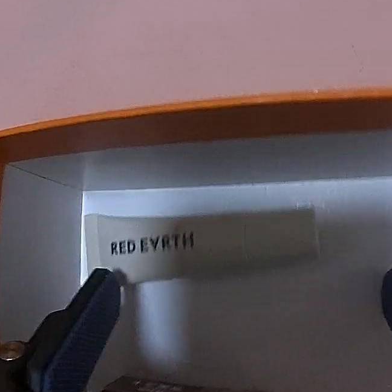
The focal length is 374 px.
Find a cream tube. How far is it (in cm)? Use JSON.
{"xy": [203, 247], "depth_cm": 12.0}
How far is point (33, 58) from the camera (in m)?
0.15
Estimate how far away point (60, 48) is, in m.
0.15
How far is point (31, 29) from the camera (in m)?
0.15
